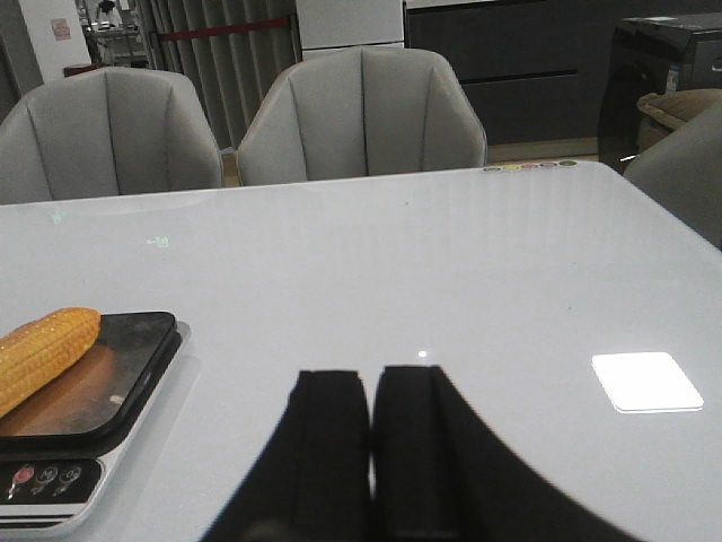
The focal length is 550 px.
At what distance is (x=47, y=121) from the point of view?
1.160 metres

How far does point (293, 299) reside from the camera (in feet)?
1.798

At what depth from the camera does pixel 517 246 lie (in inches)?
24.17

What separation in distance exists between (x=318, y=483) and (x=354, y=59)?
1.179m

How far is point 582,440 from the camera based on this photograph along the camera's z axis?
350 millimetres

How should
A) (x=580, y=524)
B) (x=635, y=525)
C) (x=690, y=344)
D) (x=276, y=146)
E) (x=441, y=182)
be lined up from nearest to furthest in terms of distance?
1. (x=580, y=524)
2. (x=635, y=525)
3. (x=690, y=344)
4. (x=441, y=182)
5. (x=276, y=146)

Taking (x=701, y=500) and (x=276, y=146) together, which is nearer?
(x=701, y=500)

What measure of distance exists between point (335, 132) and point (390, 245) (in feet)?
1.919

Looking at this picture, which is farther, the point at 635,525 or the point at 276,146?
the point at 276,146

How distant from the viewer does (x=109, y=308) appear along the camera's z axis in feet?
1.851

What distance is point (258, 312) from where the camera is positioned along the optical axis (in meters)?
0.530

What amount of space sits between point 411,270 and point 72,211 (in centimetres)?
58.0

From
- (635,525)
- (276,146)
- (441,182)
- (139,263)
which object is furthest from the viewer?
(276,146)

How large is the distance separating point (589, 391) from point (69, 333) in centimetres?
36.5

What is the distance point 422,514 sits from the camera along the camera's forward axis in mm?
76

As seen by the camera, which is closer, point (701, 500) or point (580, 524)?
point (580, 524)

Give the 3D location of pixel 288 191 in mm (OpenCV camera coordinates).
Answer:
(-108, -104, 868)

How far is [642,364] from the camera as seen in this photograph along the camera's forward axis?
1.358 feet

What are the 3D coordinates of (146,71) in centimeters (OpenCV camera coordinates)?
(-44.9, -39.5, 118.8)

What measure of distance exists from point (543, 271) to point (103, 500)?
0.425 metres

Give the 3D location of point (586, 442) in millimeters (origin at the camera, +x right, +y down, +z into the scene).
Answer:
(142, 115, 349)

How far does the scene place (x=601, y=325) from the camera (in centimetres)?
46.3

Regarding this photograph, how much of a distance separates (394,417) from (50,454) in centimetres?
32.2
